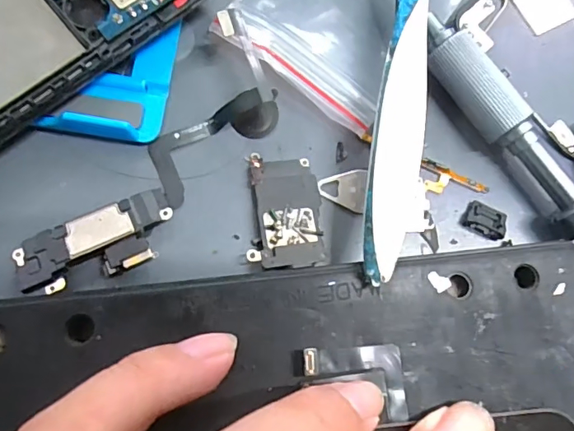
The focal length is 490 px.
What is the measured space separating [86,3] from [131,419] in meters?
0.113

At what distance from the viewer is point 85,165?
0.147 meters

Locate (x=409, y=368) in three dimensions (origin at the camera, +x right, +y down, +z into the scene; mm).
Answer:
(32, 40, 128)

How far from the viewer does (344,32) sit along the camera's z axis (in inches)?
6.48

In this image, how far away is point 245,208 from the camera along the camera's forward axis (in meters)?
0.149

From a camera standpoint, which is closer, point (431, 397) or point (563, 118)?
point (431, 397)

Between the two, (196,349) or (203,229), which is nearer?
(196,349)

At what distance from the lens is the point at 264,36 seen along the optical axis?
156 mm

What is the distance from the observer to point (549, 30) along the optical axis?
0.178 meters

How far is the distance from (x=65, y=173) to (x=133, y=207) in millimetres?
24

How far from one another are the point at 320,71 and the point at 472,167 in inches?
2.32

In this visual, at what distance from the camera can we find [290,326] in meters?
0.128

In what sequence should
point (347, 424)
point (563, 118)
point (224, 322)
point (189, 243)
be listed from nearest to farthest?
point (347, 424), point (224, 322), point (189, 243), point (563, 118)

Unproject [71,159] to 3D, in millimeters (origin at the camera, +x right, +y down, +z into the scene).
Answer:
(-64, -17, 146)

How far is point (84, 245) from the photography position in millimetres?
135

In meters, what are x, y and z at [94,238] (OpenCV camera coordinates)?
(-0.053, 0.006, 0.136)

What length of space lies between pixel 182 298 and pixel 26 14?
9.2 cm

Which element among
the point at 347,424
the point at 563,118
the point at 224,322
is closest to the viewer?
the point at 347,424

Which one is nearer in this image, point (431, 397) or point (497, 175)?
point (431, 397)

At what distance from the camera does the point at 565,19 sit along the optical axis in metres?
0.179

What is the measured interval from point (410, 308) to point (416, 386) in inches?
0.79

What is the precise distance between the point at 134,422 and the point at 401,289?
7.4cm

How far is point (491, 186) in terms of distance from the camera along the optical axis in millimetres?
162
